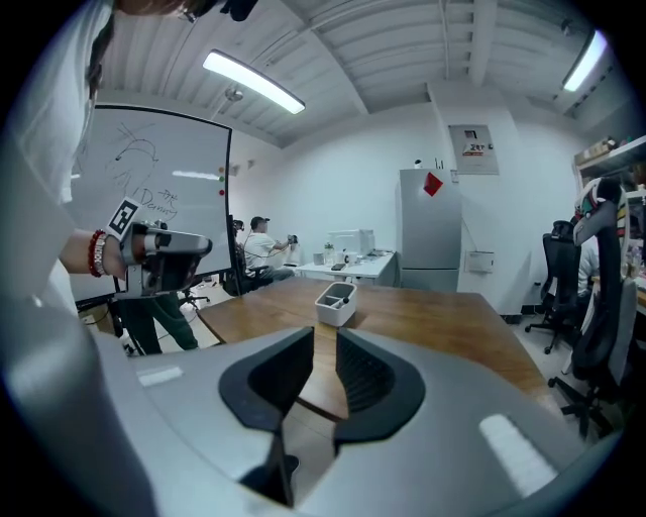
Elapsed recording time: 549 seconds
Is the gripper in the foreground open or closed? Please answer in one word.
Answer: Open
Let me know the depth of the tall grey fridge @ (429, 227). Reply in plain English.
Answer: It's about 110 centimetres away.
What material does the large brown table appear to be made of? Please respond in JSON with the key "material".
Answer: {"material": "wood"}
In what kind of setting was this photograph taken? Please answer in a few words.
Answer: An indoor office or laboratory
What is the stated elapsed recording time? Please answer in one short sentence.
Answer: The elapsed recording time is 549 seconds.
